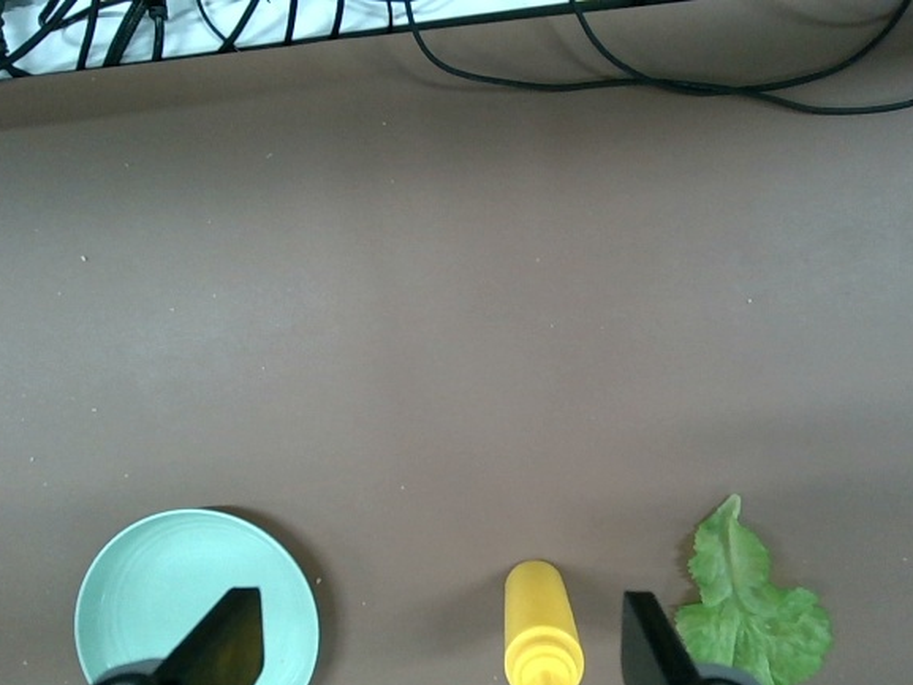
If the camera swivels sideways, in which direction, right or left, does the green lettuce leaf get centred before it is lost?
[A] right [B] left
[A]

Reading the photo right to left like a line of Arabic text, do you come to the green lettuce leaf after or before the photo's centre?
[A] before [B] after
[A]

